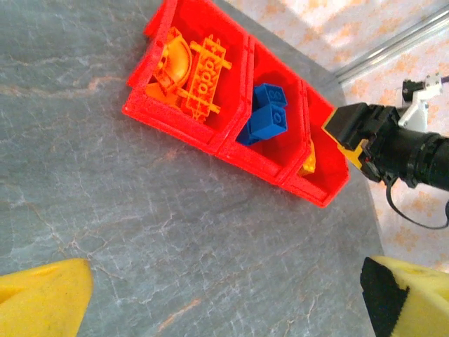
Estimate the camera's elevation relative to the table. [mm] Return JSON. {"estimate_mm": 271}
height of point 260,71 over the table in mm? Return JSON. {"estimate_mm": 50}
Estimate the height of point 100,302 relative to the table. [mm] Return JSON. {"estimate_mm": 0}
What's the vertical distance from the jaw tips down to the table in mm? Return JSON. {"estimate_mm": 195}
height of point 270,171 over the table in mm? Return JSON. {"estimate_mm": 39}
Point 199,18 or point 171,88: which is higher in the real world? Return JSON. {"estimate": "point 199,18"}
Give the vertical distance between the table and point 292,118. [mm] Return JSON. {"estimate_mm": 63}
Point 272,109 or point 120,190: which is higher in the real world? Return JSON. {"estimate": "point 272,109"}
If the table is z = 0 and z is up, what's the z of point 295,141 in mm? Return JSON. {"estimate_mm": 68}
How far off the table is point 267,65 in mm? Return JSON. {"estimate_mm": 65}
